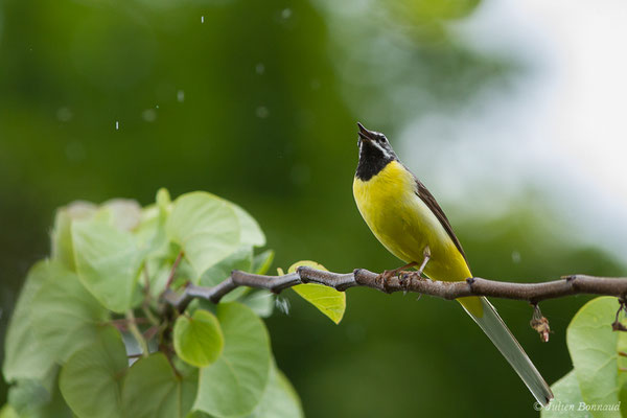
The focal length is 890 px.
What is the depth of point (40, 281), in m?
0.455
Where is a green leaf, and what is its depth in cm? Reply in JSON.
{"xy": [64, 314], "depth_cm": 44.0}
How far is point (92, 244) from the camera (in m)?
0.442
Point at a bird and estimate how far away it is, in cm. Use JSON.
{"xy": [426, 241], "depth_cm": 46.5}
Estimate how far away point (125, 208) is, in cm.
51.6
